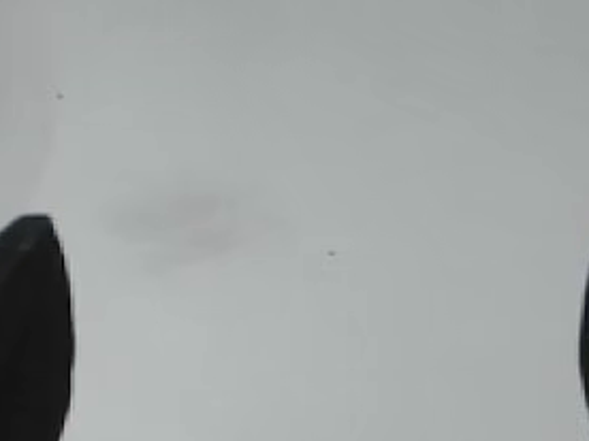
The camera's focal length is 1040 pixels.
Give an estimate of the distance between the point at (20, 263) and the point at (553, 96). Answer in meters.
0.285m
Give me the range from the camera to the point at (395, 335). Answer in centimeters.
32.6cm
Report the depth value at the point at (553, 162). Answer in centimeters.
34.8cm
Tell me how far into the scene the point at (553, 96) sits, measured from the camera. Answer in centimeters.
36.0cm
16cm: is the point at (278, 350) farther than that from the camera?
yes
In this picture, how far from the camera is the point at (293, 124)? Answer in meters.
0.366m
